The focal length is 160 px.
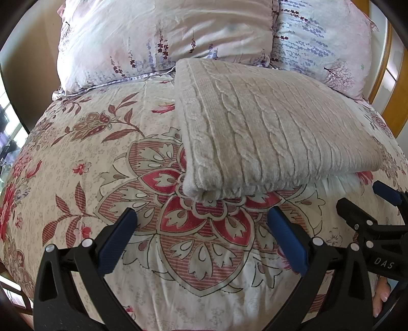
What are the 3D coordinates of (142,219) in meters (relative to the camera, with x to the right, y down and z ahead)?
(-0.047, 0.041, 0.109)

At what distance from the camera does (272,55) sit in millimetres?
285

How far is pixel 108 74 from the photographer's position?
0.794ft

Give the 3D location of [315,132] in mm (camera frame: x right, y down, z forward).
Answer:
(95, -28, 105)

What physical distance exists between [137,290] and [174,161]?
0.371 ft

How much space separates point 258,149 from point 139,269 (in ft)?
0.381

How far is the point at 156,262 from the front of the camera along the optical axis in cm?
8.8

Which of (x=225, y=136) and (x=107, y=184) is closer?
(x=225, y=136)

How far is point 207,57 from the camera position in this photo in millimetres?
251

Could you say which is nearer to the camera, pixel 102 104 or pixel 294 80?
pixel 294 80

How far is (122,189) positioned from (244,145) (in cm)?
10.7

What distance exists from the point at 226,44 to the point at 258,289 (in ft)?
1.141

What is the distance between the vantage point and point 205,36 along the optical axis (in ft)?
0.708

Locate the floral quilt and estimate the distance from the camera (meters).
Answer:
(102, 153), 0.150 meters

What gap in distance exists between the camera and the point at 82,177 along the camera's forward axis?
0.428ft

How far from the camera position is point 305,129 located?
10.4cm

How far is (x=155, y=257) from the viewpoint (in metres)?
0.091
